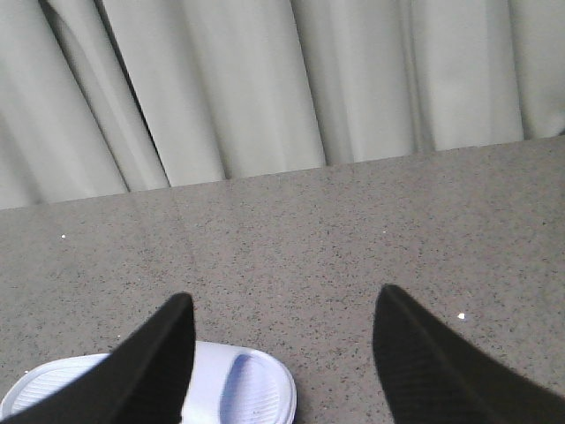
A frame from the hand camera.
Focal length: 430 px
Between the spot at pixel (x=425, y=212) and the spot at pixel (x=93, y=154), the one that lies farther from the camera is the spot at pixel (x=93, y=154).
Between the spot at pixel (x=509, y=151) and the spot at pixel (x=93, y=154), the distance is 635 millimetres.
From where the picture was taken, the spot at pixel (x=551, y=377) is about 312 millimetres away.
